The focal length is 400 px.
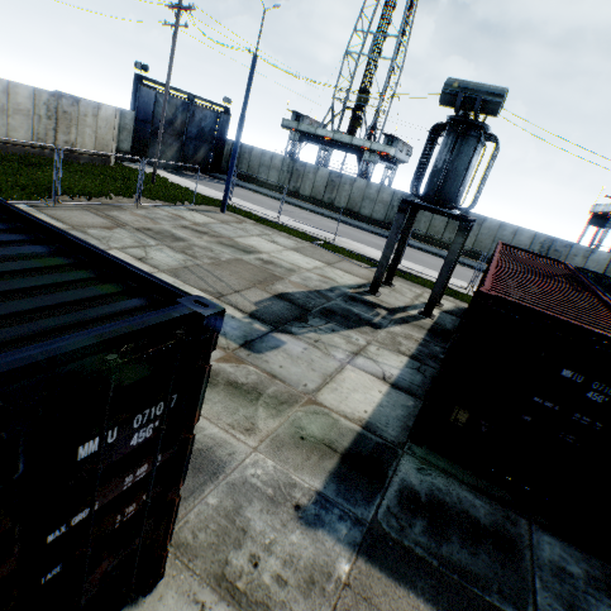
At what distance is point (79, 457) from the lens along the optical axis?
2344mm

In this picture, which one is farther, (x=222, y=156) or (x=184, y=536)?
(x=222, y=156)

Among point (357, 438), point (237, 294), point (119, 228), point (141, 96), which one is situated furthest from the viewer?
point (141, 96)

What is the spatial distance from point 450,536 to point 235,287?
27.8 feet

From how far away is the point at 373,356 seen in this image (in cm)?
1041

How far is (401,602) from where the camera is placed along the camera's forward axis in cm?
457

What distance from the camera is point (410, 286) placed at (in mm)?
18474

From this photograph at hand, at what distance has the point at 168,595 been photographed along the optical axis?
391 centimetres

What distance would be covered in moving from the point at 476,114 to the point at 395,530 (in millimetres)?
11647

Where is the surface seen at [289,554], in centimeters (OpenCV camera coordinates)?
(-19, 286, 469)

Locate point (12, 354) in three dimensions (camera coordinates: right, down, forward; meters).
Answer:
(-1.37, 0.23, 1.84)

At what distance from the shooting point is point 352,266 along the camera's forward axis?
1897 centimetres

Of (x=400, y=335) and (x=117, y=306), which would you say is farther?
(x=400, y=335)

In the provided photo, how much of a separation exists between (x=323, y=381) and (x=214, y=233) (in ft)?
36.1

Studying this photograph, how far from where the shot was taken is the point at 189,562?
4260mm

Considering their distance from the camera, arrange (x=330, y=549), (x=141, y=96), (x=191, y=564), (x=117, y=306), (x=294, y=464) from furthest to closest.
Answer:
(x=141, y=96) → (x=294, y=464) → (x=330, y=549) → (x=191, y=564) → (x=117, y=306)

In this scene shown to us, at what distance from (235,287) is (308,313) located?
2.30 metres

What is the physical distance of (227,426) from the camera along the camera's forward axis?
6354 millimetres

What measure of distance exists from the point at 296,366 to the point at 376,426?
2.14 metres

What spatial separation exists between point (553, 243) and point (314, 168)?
2001 cm

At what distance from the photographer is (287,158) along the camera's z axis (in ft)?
123

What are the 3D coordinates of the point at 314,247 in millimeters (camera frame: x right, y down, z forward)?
(436, -2966, 20500)

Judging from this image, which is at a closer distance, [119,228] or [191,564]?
[191,564]
